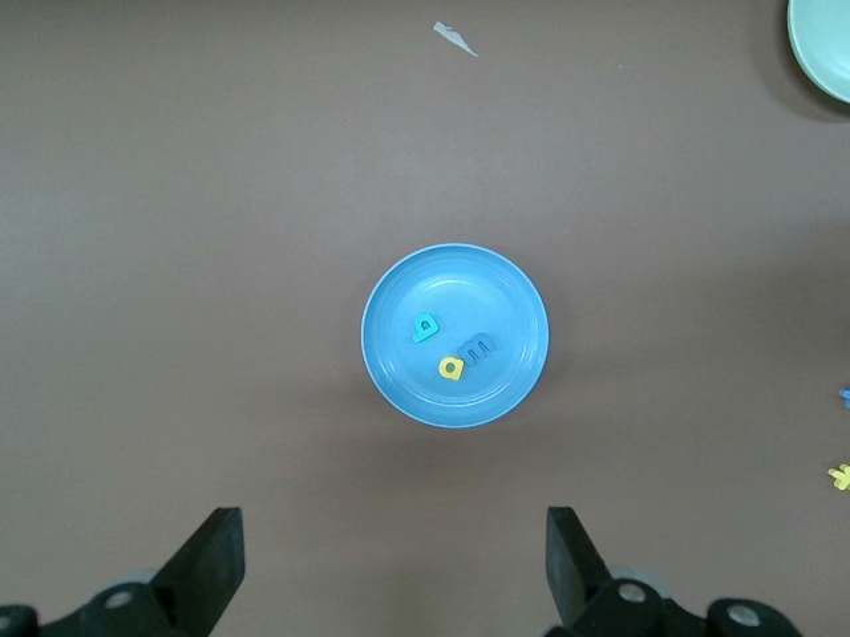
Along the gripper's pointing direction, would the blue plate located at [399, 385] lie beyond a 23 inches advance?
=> no
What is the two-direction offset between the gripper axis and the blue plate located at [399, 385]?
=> left 0.9 inches, down 1.6 inches
